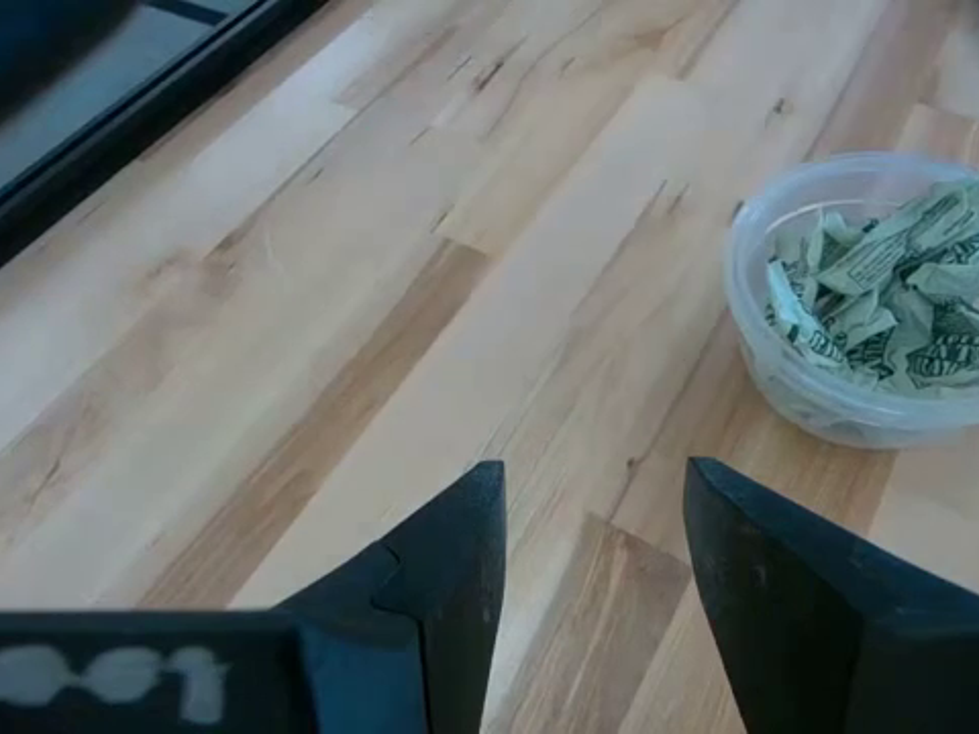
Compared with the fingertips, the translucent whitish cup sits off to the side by 10.2 cm to the right.
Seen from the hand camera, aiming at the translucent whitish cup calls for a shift up.
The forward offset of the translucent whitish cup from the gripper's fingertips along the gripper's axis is 14.6 cm.
